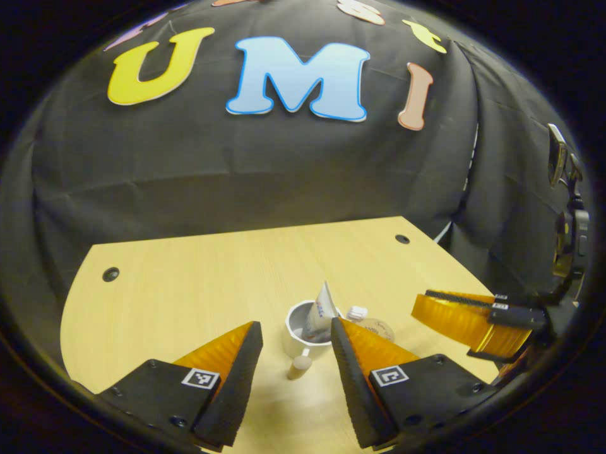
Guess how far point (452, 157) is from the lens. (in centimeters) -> 68.6 centimeters
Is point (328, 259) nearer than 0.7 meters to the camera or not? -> yep
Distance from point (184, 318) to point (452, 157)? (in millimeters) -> 1137 millimeters
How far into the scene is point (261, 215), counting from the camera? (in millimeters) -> 616 millimeters
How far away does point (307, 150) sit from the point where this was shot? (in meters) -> 0.553 meters
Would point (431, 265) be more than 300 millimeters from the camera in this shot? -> yep
